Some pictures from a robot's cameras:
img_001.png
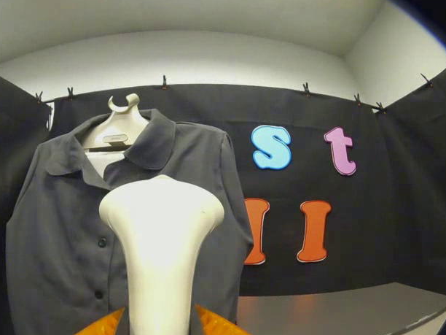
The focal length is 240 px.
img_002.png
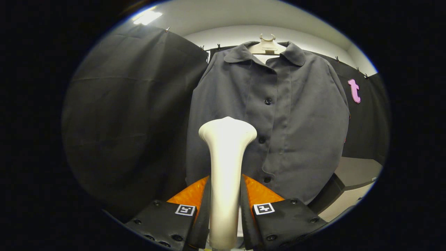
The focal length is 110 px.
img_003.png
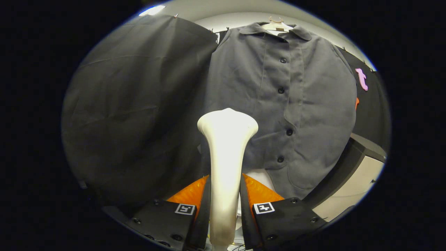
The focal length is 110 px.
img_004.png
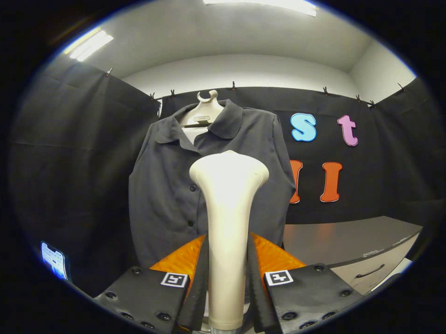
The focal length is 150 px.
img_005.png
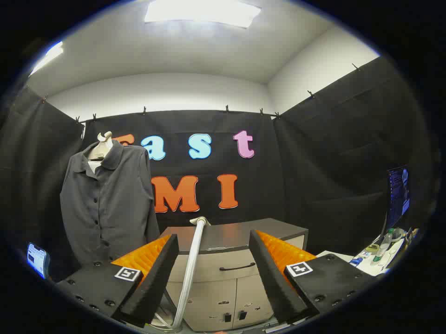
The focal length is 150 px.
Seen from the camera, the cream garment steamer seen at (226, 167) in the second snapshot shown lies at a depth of 125 mm.
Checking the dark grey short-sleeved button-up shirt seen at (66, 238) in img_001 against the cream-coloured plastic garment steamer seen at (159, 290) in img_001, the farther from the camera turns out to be the dark grey short-sleeved button-up shirt.
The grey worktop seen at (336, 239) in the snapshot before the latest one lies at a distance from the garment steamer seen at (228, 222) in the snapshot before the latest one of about 472 mm.
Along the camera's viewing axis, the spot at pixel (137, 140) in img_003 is 545 mm out.
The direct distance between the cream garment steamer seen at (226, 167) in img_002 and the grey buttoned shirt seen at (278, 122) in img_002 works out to 162 mm.
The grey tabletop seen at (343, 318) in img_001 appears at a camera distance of 382 mm.
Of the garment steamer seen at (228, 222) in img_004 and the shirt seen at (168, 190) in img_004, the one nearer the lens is the garment steamer.
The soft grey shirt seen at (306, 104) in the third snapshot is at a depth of 199 mm.
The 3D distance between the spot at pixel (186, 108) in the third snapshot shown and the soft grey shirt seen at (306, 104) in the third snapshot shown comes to 787 mm.
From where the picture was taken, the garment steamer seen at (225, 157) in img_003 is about 132 mm away.
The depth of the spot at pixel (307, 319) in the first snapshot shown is 397 mm.
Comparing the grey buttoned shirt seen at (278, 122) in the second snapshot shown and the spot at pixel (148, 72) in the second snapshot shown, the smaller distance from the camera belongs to the grey buttoned shirt seen at (278, 122) in the second snapshot shown.
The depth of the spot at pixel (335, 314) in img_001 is 410 mm.
